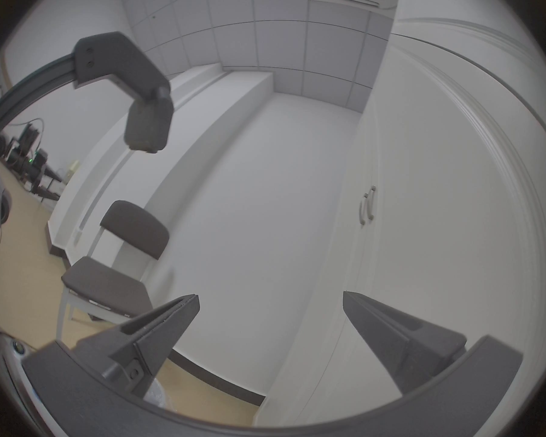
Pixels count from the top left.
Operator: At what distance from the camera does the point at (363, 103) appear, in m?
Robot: 1.51 meters or so.
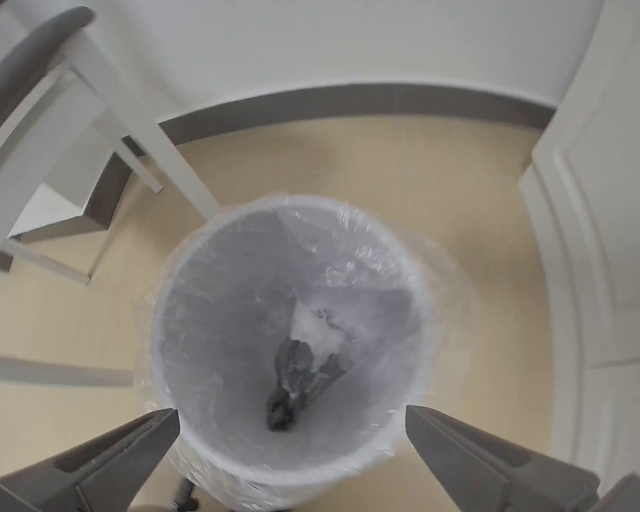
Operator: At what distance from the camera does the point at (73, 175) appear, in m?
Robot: 0.44 meters or so.
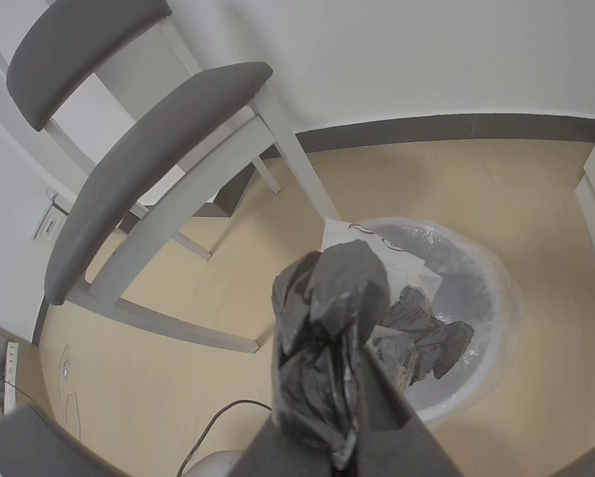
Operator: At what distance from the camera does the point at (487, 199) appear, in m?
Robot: 0.43 meters or so.
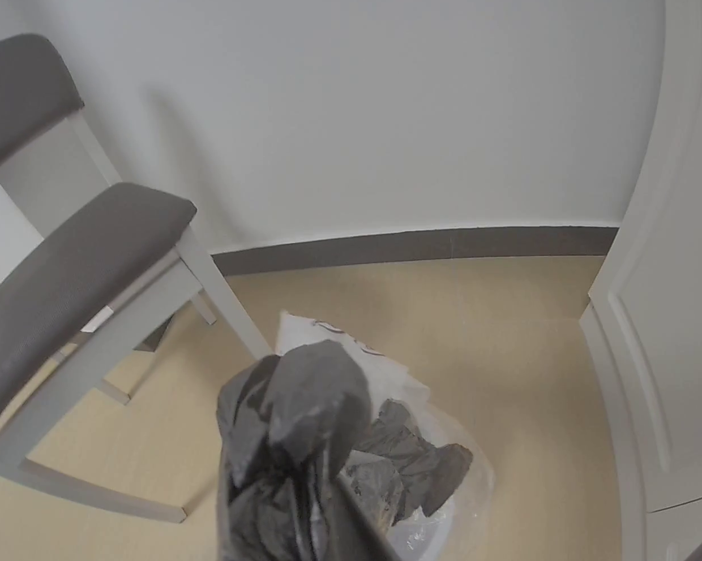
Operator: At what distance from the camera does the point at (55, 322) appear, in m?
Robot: 0.17 meters or so.
